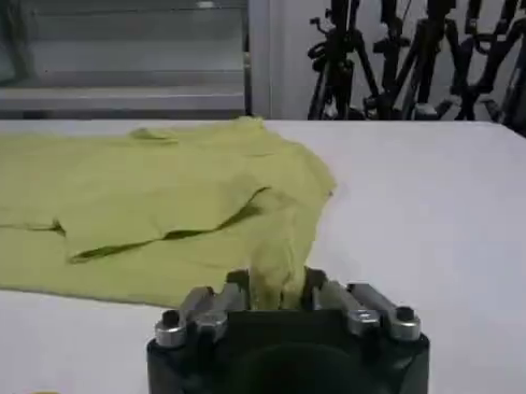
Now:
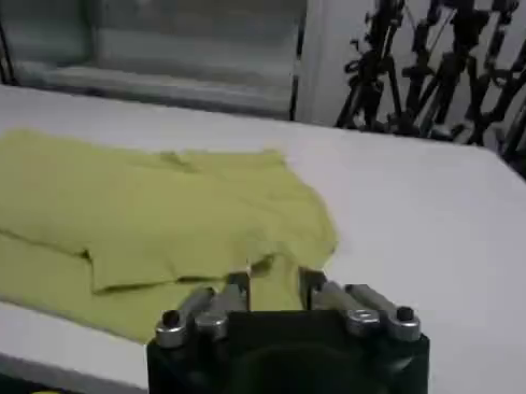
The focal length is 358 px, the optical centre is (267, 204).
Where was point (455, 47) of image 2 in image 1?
[429, 12]
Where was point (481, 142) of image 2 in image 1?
[472, 117]
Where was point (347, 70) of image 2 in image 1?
[312, 55]
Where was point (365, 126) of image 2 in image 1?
[338, 116]
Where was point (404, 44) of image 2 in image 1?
[372, 15]
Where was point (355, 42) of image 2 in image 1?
[315, 21]
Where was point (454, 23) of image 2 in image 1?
out of view
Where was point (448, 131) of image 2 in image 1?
[433, 110]
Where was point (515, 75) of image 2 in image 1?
[500, 38]
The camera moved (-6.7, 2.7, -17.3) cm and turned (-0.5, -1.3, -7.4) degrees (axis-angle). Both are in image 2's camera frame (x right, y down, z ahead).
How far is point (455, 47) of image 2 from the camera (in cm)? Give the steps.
Match in image 1: (429, 12)
Lens distortion: small
With the camera's turn undone = (429, 12) rotated by (0.5, 1.3, 7.4) degrees = (464, 29)
Parallax in y = 29 - 47 = -18 px
Pixels from centre = 29 - 204 = -175 px
Depth = (focal length * move down - pixels from centre * move ahead) / parallax = (358 * 2.7 - (-175) * (-17.3)) / (-18) = (966.6 - 3027.5) / (-18) = -2060.9 / (-18) = 114.5 cm
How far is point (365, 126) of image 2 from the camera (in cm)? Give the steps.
Match in image 1: (338, 116)
Lens distortion: small
With the camera's turn undone = (338, 116) rotated by (0.5, 1.3, 7.4) degrees = (358, 123)
Parallax in x = 358 - 365 = -7 px, too small to triangulate
Depth ≈ 118.1 cm
